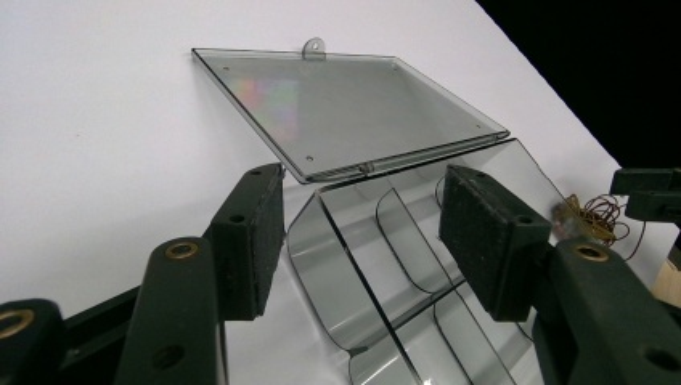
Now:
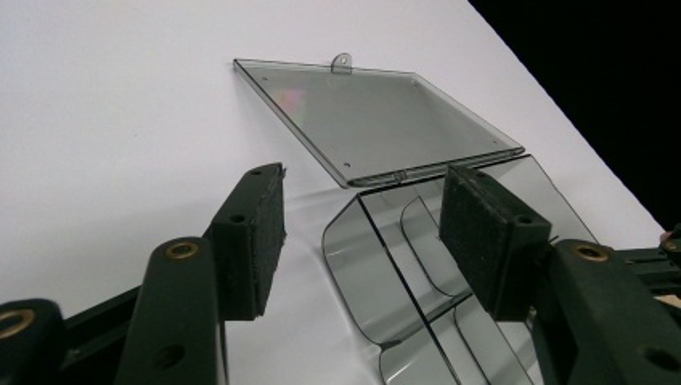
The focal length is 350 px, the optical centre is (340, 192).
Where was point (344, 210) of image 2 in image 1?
[304, 208]
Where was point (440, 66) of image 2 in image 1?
[422, 48]
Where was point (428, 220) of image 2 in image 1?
[403, 214]
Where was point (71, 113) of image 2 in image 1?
out of view
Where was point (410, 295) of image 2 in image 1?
[373, 300]
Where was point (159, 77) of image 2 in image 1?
[105, 71]
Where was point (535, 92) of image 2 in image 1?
[523, 72]
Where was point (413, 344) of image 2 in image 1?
[380, 351]
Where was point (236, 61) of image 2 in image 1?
[194, 51]
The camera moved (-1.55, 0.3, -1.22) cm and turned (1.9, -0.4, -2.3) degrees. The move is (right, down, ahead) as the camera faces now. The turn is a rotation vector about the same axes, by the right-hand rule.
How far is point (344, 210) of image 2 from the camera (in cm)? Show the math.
In image 1: (304, 208)
Lens distortion: small
Without the rotation = (304, 208) rotated by (-1.9, 0.4, 2.3) degrees = (306, 218)
Shift in x = 306 − 344 = -38 px
Pixels from centre = 306 − 340 = -34 px
Depth = (focal length × move right − pixels from centre × move ahead) ÷ shift = (350 × (-1.55) − (-34) × (-1.22)) ÷ (-38) = (-542.5 − 41.48) ÷ (-38) = -583.98 ÷ (-38) = 15.4 cm
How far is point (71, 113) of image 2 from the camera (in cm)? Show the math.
In image 1: out of view, so can't triangulate
Estimated depth ≈ 15.3 cm
